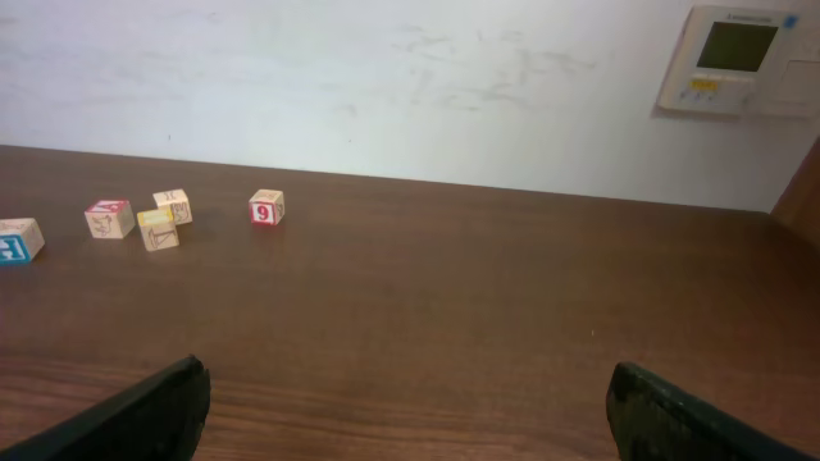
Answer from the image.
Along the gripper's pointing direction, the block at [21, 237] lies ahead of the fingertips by 26.2 centimeters.
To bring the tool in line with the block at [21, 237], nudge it left.
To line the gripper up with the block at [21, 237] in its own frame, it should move 35.1 centimeters left and 9.0 centimeters down.
